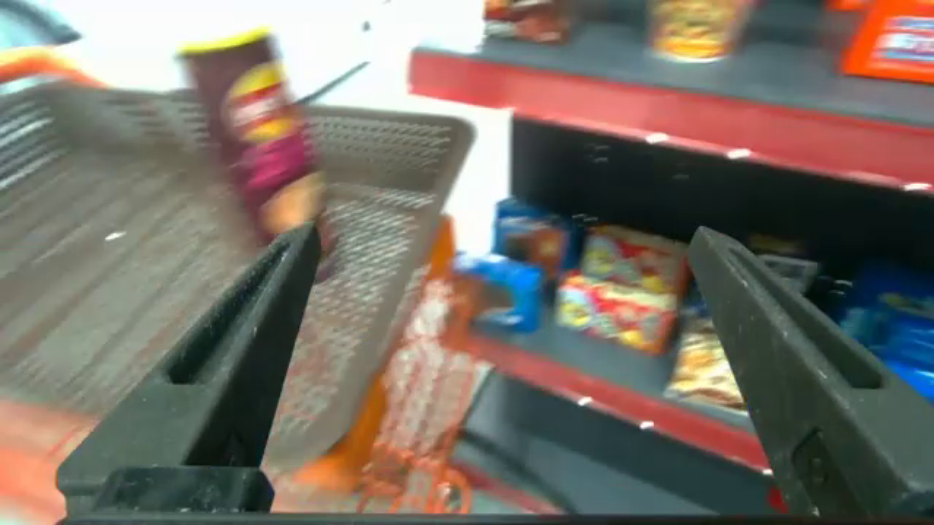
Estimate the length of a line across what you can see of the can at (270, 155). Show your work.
Real size ≈ 5.2 cm
Opposite edges: (229, 173), (306, 141)
Apparent size = √((306 - 229)² + (173 - 141)²) = 83 px
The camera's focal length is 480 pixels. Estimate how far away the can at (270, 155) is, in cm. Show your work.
Distance = focal length × real size / apparent size = 480 × 5.2 / 83 = 30.1 cm
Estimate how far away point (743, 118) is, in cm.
34.6
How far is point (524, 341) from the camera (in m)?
0.716
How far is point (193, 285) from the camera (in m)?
0.407
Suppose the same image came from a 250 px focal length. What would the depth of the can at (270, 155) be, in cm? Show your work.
Distance = focal length × real size / apparent size = 250 × 5.2 / 83 = 15.7 cm
